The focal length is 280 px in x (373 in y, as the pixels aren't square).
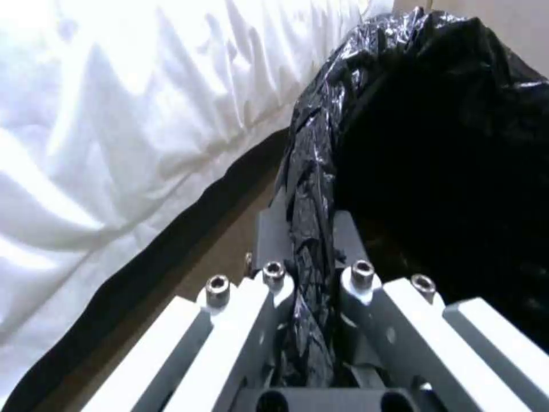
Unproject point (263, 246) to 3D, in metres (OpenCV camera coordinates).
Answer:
(-0.004, 0.012, 0.103)

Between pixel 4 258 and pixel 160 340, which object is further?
pixel 4 258

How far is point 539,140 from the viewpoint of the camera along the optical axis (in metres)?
0.162

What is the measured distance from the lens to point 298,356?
86 millimetres

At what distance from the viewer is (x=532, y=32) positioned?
52.85 inches

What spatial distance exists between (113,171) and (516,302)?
0.343 metres

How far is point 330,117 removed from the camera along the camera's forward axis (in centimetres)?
11.4

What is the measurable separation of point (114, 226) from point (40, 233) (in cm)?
6.6

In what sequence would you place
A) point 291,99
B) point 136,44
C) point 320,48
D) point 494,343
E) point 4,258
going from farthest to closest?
point 320,48
point 291,99
point 136,44
point 4,258
point 494,343

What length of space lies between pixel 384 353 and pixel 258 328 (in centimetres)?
3.7

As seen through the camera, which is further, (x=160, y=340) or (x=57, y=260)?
(x=57, y=260)

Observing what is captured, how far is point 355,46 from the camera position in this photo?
123 millimetres

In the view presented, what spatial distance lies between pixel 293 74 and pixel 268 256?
0.517 metres

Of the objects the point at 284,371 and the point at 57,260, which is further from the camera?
the point at 57,260

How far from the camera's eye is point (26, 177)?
19.8cm

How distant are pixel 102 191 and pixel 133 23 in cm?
12.7

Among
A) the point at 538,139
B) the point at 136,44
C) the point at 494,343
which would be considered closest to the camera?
the point at 494,343

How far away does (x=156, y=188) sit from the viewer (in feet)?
1.038

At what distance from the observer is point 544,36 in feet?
4.358

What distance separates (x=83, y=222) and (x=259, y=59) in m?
0.327

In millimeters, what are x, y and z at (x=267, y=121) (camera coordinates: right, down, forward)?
(-13, -123, 540)

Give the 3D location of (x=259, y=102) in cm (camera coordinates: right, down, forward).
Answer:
(-2.8, -13.7, 49.3)

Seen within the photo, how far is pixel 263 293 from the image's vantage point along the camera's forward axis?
0.083 metres
